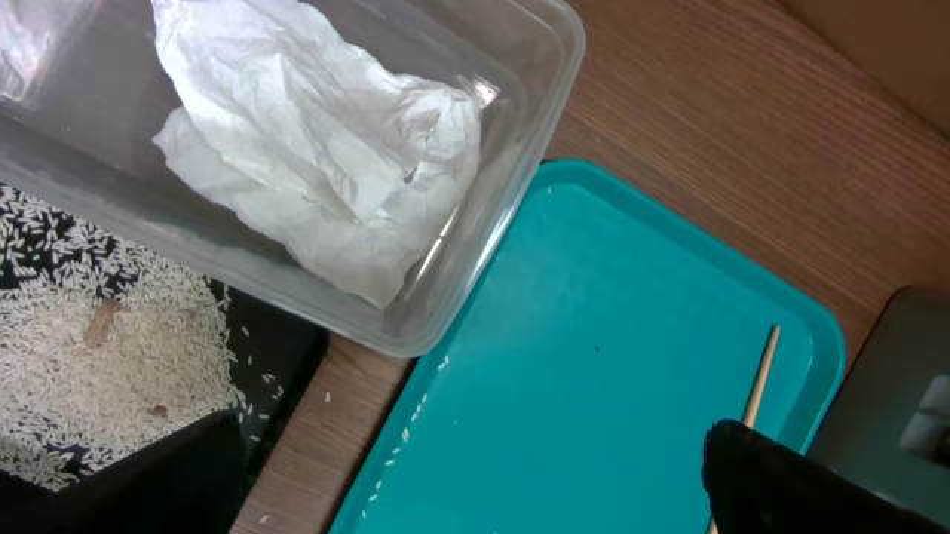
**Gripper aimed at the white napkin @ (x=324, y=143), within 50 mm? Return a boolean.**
false

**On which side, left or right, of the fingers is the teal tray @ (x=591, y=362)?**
right

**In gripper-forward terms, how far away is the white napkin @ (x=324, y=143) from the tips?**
181 mm

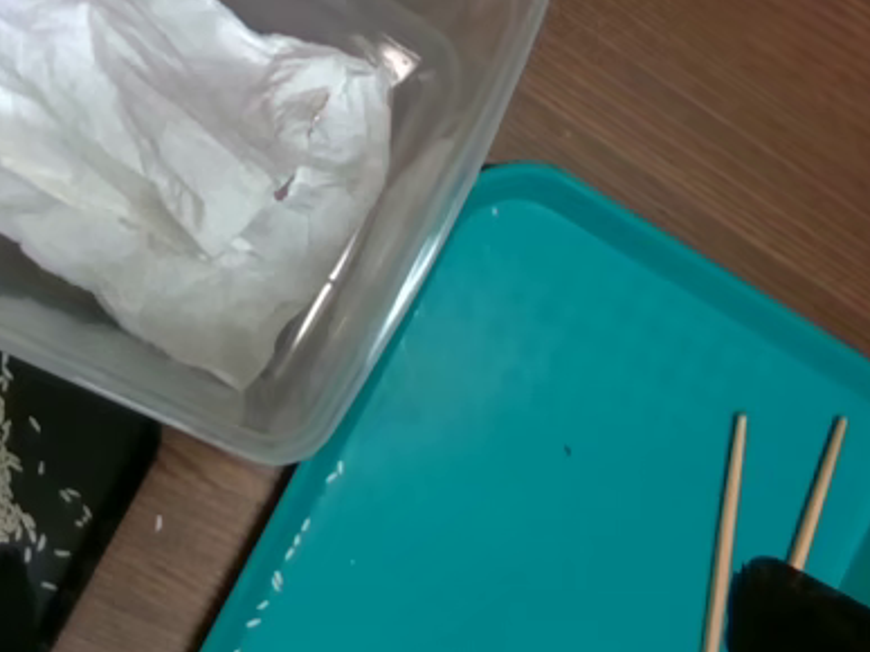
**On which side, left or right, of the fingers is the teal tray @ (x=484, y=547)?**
right

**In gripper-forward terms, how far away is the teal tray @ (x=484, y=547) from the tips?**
193 mm

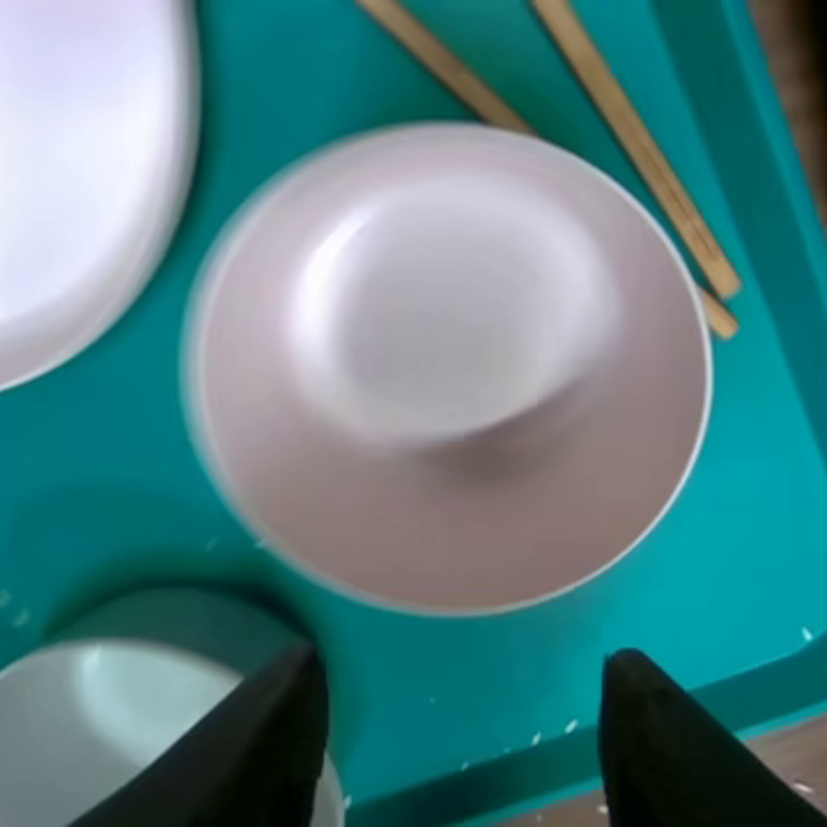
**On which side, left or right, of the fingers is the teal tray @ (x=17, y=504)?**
left

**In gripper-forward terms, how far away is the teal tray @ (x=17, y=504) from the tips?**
137 mm

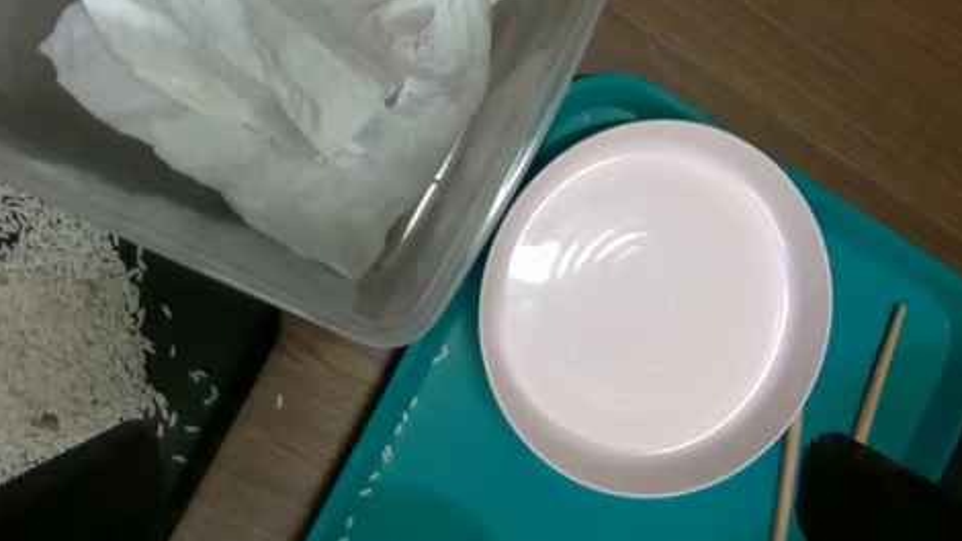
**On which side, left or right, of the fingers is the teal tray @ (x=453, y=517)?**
left

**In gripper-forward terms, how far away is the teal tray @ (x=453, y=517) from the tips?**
165 mm

